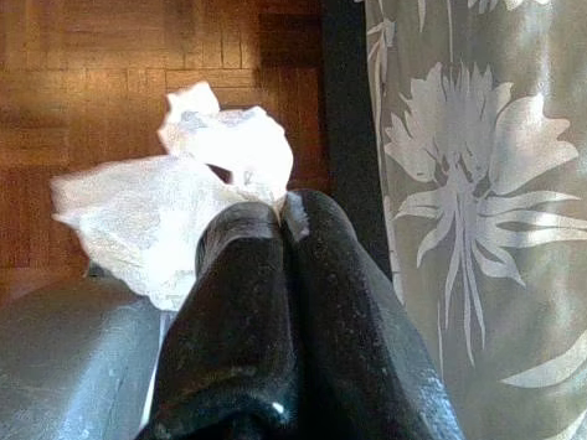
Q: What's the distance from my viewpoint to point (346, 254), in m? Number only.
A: 0.073
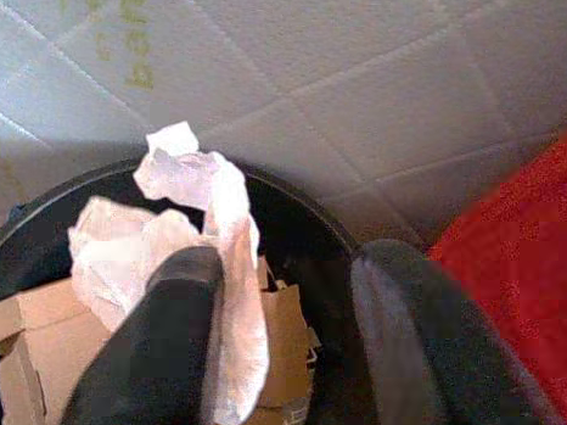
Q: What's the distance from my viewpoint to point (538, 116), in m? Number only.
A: 0.302
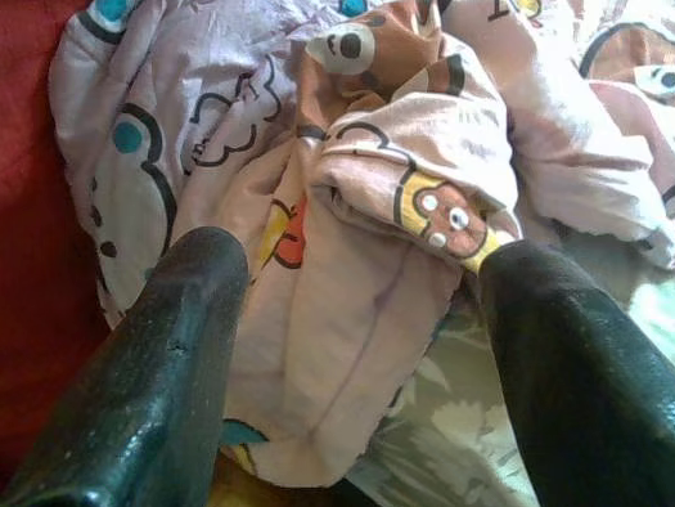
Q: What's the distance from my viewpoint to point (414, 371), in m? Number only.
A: 0.396
